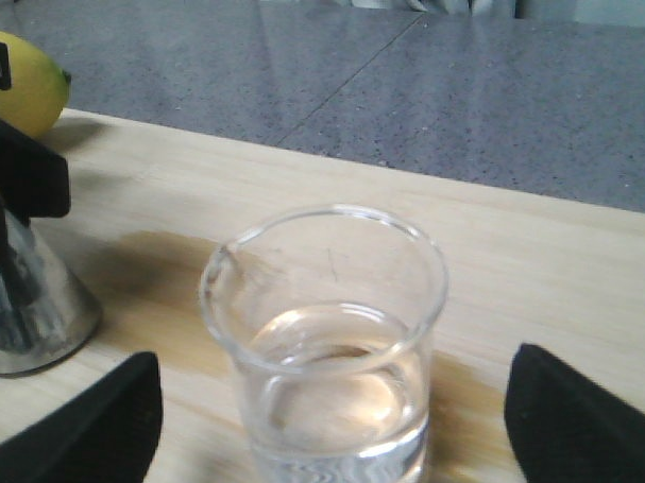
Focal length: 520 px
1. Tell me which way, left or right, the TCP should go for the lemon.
left
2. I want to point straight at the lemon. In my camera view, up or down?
up
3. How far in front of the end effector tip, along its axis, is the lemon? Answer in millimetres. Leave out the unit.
176
